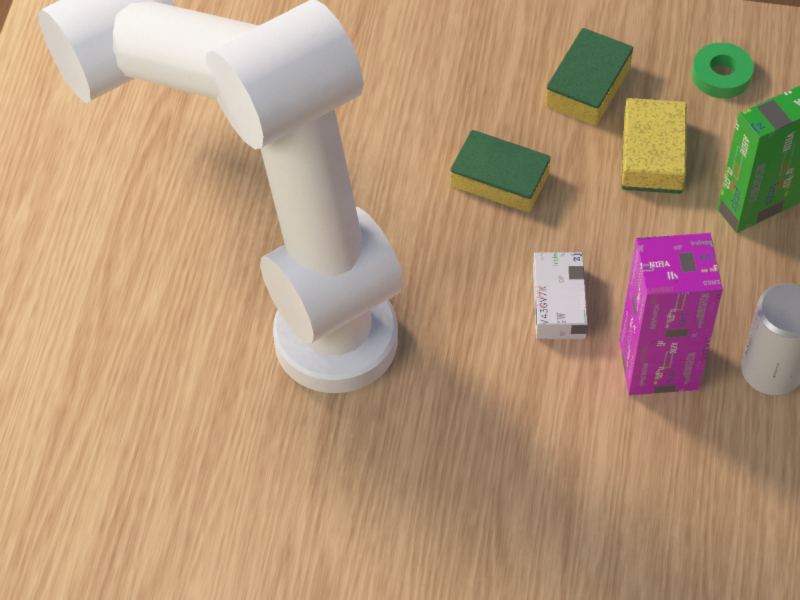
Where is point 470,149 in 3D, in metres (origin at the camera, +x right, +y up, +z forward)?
(0.079, 0.170, 2.121)

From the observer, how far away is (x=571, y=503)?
1.91 meters

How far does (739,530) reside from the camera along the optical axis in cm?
189.2

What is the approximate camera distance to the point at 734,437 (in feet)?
6.40

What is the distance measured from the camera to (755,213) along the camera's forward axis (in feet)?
6.82

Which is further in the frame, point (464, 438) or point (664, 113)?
point (664, 113)

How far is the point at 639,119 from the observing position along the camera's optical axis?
84.10 inches

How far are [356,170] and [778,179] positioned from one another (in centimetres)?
47.2

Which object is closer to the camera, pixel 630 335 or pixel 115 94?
pixel 630 335

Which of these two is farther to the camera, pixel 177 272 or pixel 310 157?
pixel 177 272

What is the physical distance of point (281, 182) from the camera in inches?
70.05

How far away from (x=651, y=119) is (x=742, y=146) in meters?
0.17

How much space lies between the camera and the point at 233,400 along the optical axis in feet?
6.50

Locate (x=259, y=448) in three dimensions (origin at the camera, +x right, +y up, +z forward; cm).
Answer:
(-14.6, -15.4, 194.8)

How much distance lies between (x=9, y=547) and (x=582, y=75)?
83.8 centimetres

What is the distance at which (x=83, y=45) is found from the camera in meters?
1.78

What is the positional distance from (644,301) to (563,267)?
21.0cm
